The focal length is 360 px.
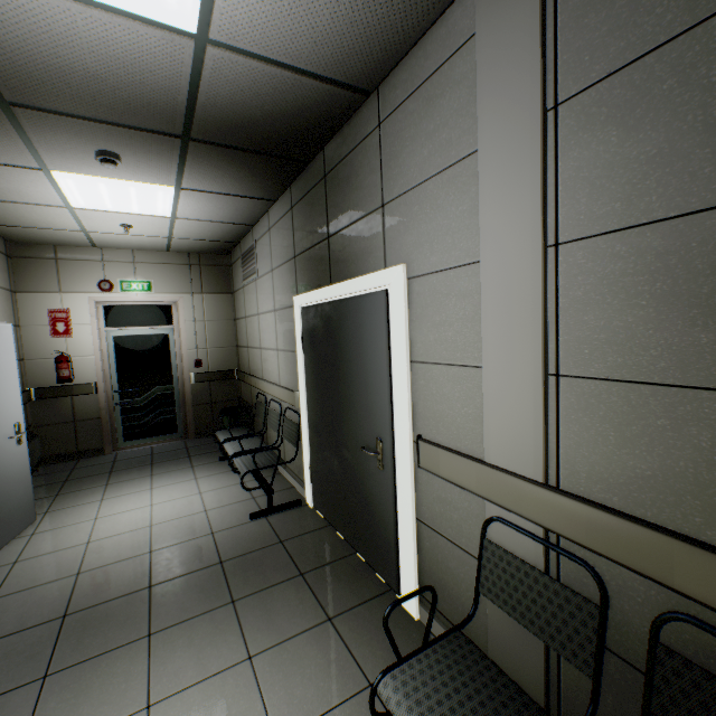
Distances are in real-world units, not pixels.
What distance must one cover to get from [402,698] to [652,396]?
4.53ft

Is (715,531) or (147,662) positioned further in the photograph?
(147,662)

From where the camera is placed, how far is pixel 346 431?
289 centimetres

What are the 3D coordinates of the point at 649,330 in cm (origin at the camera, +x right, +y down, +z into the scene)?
(90, -8, 110)

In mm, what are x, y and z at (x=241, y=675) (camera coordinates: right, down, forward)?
(-632, 1715, 1936)

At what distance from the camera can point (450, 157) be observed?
174 cm

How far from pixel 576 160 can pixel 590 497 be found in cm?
119

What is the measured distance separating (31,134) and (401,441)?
3.29 metres

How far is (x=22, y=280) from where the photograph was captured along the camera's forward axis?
5.22 metres

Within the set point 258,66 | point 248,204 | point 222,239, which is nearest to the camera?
point 258,66

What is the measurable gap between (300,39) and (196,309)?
17.4ft

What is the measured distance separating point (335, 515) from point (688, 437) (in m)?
2.74

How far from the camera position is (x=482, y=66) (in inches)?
59.2

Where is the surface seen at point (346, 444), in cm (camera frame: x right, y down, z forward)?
(-10, 70, 291)

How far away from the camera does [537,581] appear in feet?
4.69

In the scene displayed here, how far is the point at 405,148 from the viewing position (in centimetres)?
202

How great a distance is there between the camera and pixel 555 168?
131 cm

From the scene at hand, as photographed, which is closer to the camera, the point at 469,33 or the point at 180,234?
the point at 469,33

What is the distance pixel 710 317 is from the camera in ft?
3.20

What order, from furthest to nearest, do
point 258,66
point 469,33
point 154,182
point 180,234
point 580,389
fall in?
point 180,234 → point 154,182 → point 258,66 → point 469,33 → point 580,389

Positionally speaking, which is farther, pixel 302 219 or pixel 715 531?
pixel 302 219

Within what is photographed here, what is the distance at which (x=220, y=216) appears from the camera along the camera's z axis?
4.41 meters

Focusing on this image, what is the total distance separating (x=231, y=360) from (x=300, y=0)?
19.0 ft
